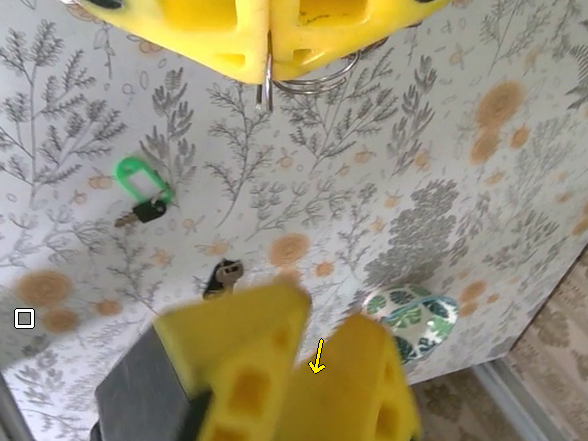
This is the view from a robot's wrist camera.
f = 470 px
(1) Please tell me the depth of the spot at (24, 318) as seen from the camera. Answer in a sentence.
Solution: The spot at (24, 318) sits about 35.8 centimeters away.
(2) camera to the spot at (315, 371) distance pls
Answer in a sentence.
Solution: The camera is 14.9 centimeters from the spot at (315, 371).
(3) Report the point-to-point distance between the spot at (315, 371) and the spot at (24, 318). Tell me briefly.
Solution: Roughly 30.5 centimeters.
